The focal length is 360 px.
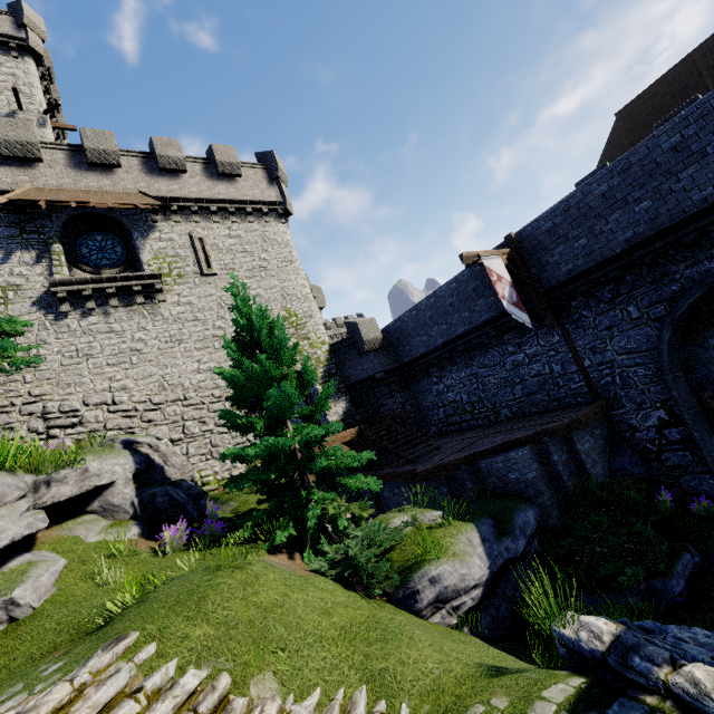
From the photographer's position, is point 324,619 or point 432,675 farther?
point 324,619

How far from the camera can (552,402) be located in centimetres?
1456

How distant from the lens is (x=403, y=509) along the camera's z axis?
982cm

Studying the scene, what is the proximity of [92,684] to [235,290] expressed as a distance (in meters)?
8.89

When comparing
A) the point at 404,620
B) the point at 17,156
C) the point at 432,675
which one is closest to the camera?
the point at 432,675

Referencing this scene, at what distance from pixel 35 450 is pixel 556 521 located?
13.9 m

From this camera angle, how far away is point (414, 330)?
767 inches

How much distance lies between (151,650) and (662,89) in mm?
48481

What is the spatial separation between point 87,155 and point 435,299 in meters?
17.8

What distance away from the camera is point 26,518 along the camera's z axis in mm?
6598

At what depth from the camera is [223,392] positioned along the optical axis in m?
17.0

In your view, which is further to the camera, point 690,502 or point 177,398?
point 177,398

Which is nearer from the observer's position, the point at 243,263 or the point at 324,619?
the point at 324,619

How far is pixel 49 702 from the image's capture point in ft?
11.5

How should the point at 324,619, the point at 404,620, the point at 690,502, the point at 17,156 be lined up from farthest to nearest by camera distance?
the point at 17,156
the point at 690,502
the point at 404,620
the point at 324,619

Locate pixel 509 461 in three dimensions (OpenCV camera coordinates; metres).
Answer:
(4.86, 3.33, 11.39)

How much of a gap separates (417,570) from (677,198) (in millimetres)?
12009

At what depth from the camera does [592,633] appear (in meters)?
4.55

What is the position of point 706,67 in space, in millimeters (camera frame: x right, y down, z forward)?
(28120, -23276, 28703)

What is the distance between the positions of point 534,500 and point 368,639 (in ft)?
26.4

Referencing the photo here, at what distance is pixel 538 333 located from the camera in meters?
14.5

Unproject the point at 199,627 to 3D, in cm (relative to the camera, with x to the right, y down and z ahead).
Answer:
(-203, 348, 459)

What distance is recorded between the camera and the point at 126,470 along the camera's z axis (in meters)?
9.68
